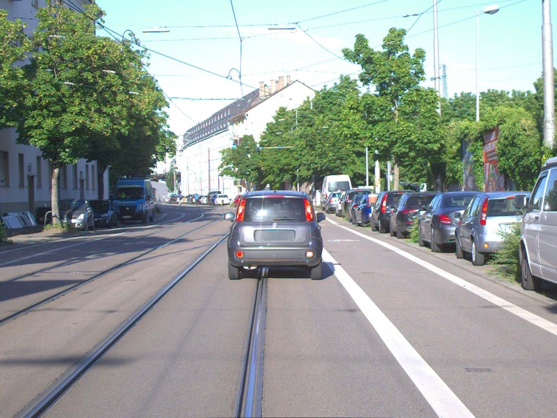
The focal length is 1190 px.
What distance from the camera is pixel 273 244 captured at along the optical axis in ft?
63.4

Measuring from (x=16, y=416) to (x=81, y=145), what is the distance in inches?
1753

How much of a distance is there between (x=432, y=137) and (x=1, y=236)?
17.6 m

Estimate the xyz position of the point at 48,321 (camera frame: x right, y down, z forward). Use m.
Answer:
(-2.77, 1.34, 14.37)

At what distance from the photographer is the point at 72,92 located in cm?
5087

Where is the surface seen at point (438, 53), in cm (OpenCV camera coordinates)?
(653, -631, 4879)

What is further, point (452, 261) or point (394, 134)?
point (394, 134)

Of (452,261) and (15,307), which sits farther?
(452,261)

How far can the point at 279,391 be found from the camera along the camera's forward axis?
355 inches

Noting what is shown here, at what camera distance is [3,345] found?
39.9 feet

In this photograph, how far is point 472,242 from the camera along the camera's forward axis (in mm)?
26008

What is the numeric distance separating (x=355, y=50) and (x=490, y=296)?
104 ft

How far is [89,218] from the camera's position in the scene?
181ft

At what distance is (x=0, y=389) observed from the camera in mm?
9368

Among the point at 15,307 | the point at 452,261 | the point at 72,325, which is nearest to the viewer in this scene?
the point at 72,325

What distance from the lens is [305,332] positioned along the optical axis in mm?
12976

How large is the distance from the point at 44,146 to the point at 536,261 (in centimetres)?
4645

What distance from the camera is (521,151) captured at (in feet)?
121

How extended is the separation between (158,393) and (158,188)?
6127 cm

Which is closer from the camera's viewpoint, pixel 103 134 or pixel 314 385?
pixel 314 385

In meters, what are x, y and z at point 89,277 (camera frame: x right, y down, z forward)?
(-3.43, 1.23, 21.70)

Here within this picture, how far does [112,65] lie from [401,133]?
523 inches

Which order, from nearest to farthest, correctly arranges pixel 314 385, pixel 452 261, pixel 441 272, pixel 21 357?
pixel 314 385, pixel 21 357, pixel 441 272, pixel 452 261
